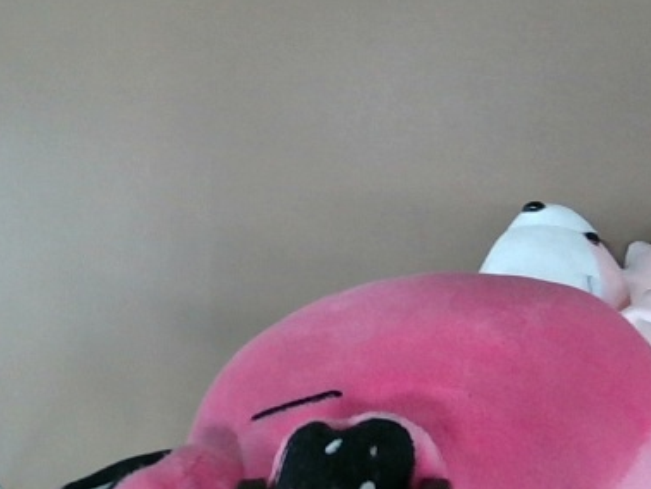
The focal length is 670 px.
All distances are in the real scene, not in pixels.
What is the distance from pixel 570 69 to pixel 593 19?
4.1 cm

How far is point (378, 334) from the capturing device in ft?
0.633

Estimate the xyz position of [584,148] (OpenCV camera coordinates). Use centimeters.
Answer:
(21.4, -7.9, 53.6)

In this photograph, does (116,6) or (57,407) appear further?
(57,407)

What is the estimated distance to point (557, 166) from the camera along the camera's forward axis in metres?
0.554

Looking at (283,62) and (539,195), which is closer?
(539,195)

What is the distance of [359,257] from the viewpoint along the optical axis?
714 millimetres

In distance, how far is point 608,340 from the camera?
0.602 ft

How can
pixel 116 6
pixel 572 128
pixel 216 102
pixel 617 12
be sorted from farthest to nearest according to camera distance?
pixel 116 6
pixel 216 102
pixel 572 128
pixel 617 12

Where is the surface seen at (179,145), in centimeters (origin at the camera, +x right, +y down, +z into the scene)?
(-19.0, -13.0, 90.8)

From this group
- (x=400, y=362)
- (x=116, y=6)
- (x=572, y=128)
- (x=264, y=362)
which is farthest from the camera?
(x=116, y=6)

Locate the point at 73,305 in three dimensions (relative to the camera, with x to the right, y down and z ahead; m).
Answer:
(-0.423, 0.104, 1.160)

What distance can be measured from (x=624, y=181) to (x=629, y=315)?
17.1 cm

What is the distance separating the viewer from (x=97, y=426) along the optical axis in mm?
1153

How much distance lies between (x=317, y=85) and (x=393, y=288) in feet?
1.808

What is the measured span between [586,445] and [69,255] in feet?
3.620

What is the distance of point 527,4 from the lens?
558 mm

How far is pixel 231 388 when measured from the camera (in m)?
0.210

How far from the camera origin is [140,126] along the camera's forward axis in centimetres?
96.6

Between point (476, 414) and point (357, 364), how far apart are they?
0.039m

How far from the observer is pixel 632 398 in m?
0.171

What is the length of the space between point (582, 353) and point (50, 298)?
1174 millimetres

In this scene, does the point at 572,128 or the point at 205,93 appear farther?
the point at 205,93
